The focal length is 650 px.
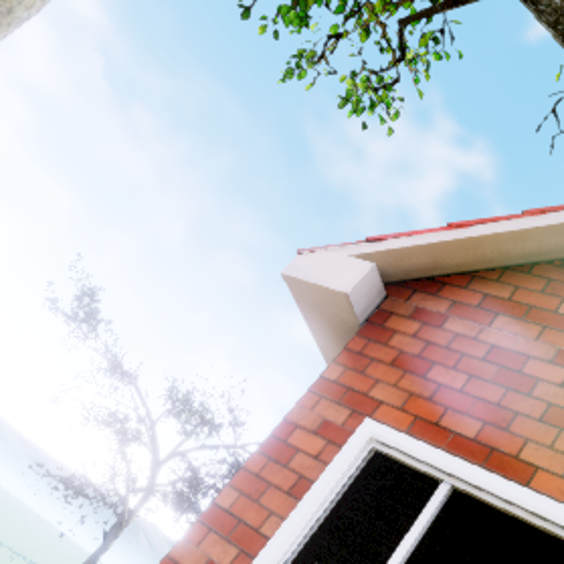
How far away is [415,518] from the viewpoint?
3179mm

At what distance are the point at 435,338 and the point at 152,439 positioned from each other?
2928 centimetres

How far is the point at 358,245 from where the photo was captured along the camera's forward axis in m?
4.40

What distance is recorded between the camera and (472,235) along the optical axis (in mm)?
4029

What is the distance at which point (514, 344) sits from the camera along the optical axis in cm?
362

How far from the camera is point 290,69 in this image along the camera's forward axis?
10621 millimetres

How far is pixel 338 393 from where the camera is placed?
152 inches

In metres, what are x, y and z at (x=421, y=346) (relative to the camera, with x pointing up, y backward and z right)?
(-0.41, -3.89, 0.88)

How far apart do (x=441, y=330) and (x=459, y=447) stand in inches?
35.2

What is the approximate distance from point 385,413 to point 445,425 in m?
0.38

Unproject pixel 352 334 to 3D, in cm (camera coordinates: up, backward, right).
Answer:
(-38, -440, 51)

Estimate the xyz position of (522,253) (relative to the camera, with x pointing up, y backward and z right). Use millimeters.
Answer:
(168, -4014, 1554)

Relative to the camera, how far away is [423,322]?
4045 millimetres

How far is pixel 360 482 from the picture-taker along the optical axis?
11.4 ft

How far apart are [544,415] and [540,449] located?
8.5 inches

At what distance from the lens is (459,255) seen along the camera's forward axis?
13.6ft

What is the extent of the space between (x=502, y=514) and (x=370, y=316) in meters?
1.65
